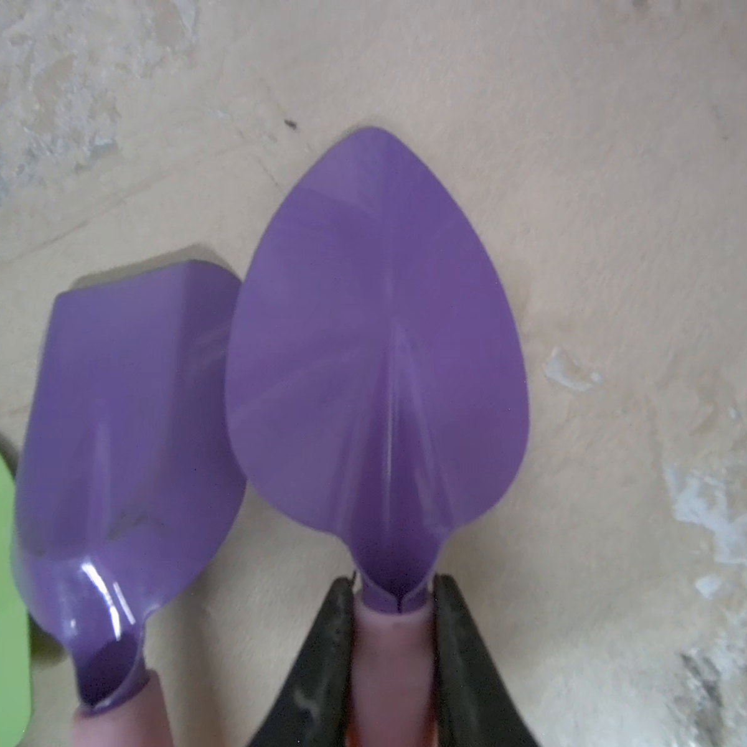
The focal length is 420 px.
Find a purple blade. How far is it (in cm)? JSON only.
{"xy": [132, 483], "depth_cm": 9.7}
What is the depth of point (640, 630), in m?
0.102
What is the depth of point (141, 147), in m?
0.137
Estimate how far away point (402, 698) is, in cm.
7.7
